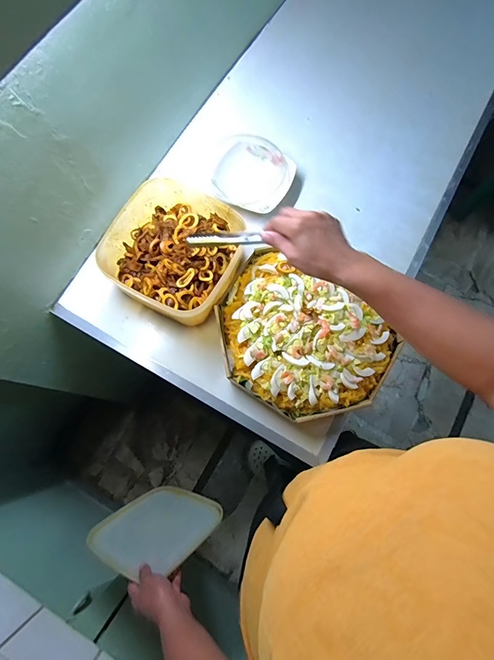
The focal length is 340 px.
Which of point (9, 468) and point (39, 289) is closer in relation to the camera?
point (39, 289)

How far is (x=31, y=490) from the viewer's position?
1.034m

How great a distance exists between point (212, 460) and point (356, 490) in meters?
1.068

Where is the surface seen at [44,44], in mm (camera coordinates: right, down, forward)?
(-238, -335, 400)

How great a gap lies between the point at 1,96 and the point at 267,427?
22.33 inches

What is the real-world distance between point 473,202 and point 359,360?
4.531 feet

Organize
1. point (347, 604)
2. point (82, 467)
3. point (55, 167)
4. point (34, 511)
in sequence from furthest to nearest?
point (82, 467) → point (34, 511) → point (55, 167) → point (347, 604)

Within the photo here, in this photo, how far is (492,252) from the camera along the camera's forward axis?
144.7cm

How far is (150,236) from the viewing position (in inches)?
24.59

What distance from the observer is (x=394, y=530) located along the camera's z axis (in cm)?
23.2

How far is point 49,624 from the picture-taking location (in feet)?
1.683

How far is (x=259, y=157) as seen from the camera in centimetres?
70.5

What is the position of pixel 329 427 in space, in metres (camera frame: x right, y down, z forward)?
(0.143, 0.169, 0.591)

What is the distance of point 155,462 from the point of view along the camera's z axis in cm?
125.1

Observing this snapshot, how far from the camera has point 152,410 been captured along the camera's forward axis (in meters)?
1.249

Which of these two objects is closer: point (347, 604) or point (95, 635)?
point (347, 604)

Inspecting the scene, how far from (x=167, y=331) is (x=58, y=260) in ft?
0.718

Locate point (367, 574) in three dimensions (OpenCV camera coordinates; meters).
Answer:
(0.077, 0.156, 0.218)

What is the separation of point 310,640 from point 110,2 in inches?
27.41

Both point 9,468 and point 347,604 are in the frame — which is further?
point 9,468

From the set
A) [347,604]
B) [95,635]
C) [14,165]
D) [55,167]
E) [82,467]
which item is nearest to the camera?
[347,604]

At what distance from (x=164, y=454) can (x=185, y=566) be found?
1.166ft

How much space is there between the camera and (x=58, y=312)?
625 millimetres
